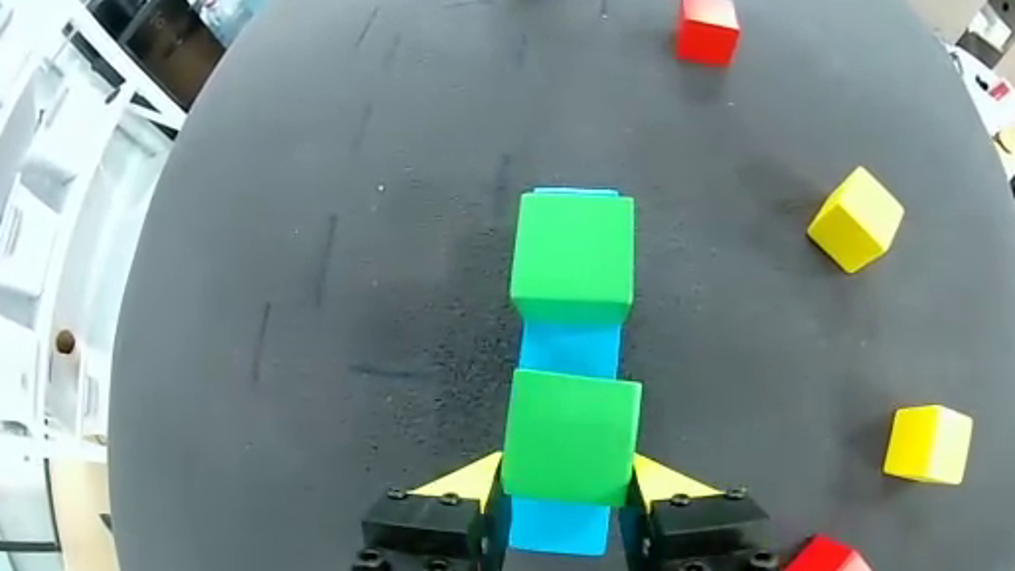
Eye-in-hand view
(1) After trading the spots of the yellow cube at (x=858, y=218) and the green cube at (x=569, y=449), which way would the yellow cube at (x=858, y=218) have moved in the picture, right or left?
Solution: left
(2) Which side of the image centre has room free of the red cube at (x=709, y=30), right or left?
Solution: left
(3) Which of the green cube at (x=569, y=449) or the red cube at (x=709, y=30) survives longer if the picture is cropped downward from its top?
Solution: the green cube
(4) Ignoring the half of the frame that the red cube at (x=709, y=30) is missing from, which half remains to look at, right or left?
Solution: right
(5) If the photo were rotated 180 degrees, would the green cube at (x=569, y=449) be to the right or left of the yellow cube at (x=858, y=218)?
Solution: right
(6) If the camera were focused on the yellow cube at (x=858, y=218), would switching to the green cube at (x=569, y=449) mean focusing farther away?
Solution: no
